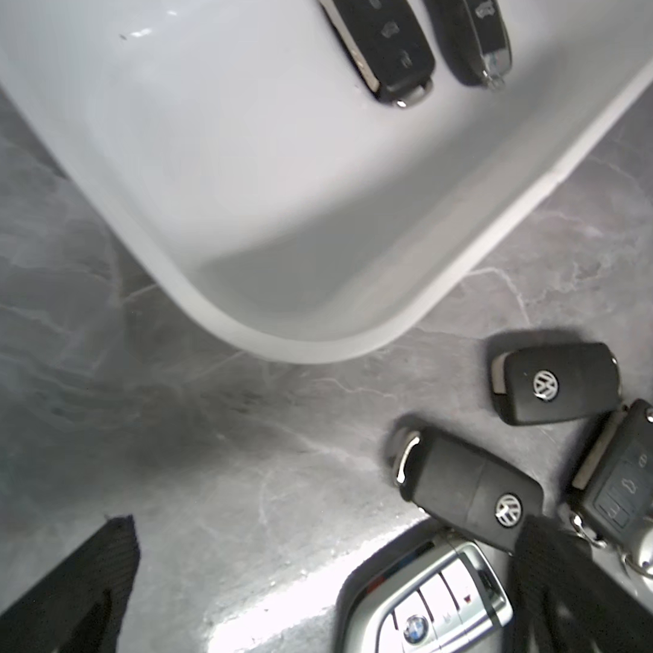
gripper-frame in-plane gripper move to the silver key at pixel column 427, row 615	Right 38 mm and down 96 mm.
depth of the silver key at pixel column 427, row 615	169 mm.
